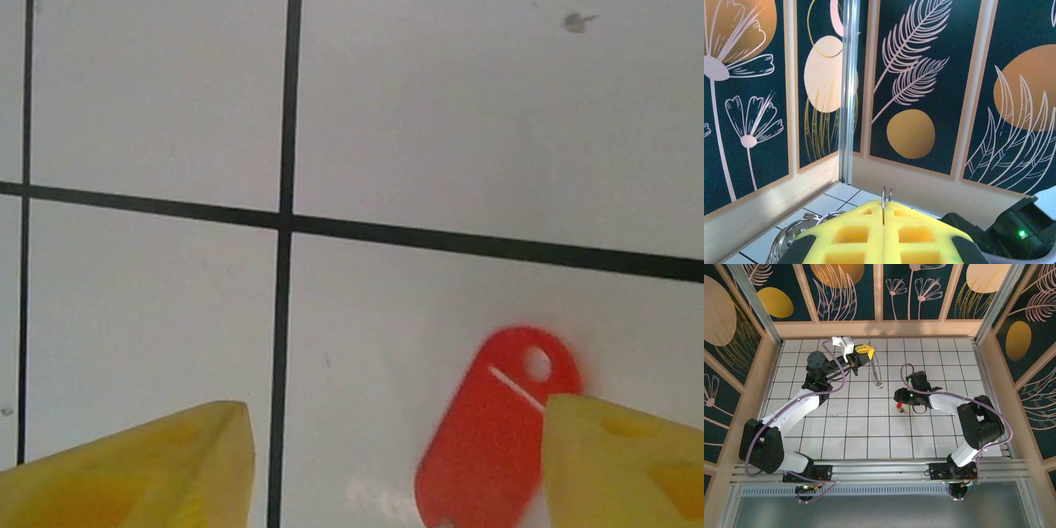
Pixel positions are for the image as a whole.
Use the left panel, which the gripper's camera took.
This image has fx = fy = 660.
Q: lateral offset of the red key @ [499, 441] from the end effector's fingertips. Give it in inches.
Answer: 0.8 inches to the right.
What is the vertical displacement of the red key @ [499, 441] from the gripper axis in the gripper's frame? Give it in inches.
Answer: 1.0 inches down.
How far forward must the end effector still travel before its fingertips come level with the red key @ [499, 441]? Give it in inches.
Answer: Approx. 0.9 inches.
